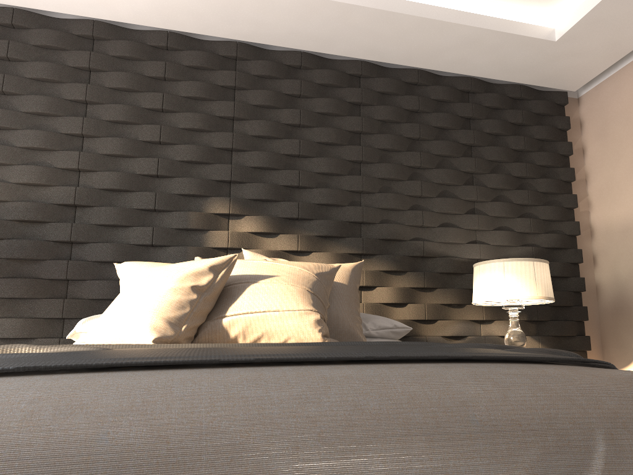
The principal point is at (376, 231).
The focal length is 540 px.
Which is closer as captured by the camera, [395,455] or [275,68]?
[395,455]

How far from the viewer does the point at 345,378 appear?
111cm

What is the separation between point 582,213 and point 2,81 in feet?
12.2

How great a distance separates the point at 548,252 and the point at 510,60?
133 centimetres

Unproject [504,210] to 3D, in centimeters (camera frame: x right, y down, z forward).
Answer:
(87, -15, 368)

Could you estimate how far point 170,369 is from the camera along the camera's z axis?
1.12m

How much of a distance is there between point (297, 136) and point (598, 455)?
2.70 meters

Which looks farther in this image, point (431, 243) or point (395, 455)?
point (431, 243)

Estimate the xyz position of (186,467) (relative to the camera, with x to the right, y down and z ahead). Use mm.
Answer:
(-302, 376, 867)

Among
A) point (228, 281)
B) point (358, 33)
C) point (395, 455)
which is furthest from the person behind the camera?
point (358, 33)

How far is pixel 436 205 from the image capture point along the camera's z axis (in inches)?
140

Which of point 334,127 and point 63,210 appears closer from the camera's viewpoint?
point 63,210

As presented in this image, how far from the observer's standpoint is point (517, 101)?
156 inches

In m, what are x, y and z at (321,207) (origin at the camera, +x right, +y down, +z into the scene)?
(-0.33, -0.15, 3.33)

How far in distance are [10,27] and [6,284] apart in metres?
1.44

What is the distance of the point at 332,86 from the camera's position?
139 inches

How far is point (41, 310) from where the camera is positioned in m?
2.76

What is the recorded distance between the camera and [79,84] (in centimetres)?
303

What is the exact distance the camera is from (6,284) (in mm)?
2730

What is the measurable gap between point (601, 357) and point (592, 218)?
986 millimetres

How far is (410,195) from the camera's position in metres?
3.53

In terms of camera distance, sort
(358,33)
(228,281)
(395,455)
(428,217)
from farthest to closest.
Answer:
(428,217)
(358,33)
(228,281)
(395,455)

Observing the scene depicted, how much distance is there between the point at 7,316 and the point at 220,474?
244 cm
